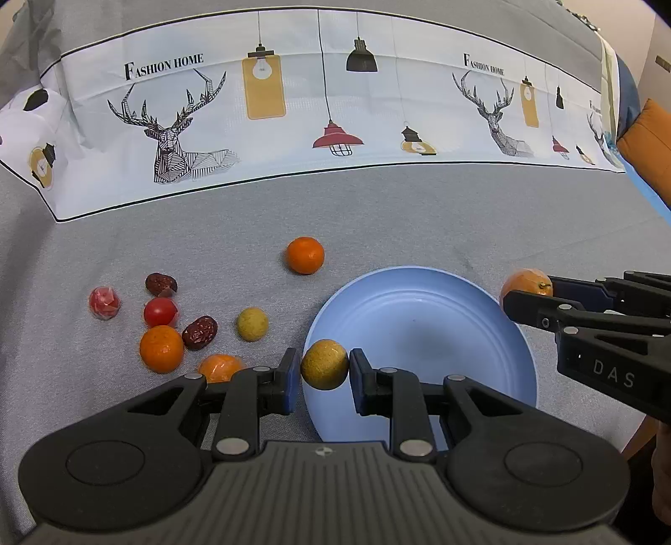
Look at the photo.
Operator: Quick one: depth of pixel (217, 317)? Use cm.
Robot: Roughly 26.2 cm.
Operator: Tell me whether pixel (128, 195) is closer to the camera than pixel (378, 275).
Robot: No.
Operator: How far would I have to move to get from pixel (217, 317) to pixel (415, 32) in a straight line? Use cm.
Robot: Roughly 57.8 cm.
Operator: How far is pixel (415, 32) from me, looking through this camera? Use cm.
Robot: Roughly 42.4 cm.
